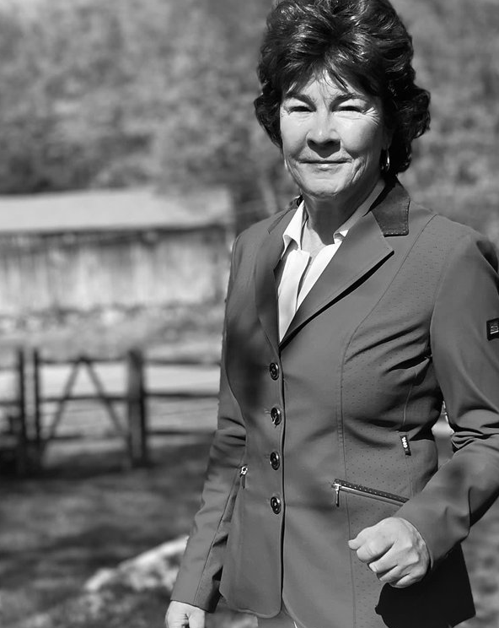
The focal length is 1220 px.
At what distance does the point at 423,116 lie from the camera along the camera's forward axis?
2.76m

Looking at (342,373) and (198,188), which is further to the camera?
(198,188)

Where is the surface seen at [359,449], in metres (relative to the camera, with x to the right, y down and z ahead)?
(0.23, 0.29, 2.55)

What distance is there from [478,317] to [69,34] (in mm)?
55855

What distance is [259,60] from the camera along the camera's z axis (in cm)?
268

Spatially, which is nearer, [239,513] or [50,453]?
[239,513]

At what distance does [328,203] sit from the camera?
8.75 feet

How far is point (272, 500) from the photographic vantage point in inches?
105

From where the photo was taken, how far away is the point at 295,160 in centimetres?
263

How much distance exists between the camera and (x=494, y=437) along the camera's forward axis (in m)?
2.46

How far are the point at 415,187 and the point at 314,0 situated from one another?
31.5 meters

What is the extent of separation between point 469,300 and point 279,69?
658 mm

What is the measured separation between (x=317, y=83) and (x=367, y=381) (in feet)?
2.10

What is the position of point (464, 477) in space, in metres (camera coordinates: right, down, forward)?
(0.42, 0.32, 2.38)

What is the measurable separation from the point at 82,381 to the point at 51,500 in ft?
65.2

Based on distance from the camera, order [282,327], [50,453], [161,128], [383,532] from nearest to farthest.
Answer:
[383,532] → [282,327] → [50,453] → [161,128]

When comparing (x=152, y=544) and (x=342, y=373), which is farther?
(x=152, y=544)

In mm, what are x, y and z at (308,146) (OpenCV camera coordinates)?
(128, -355, 2618)

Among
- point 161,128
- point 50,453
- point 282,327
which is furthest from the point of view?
point 161,128

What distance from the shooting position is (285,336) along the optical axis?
2.64 meters

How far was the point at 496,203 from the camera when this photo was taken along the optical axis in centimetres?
3450

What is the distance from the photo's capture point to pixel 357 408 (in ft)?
8.30

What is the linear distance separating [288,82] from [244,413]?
0.75 m
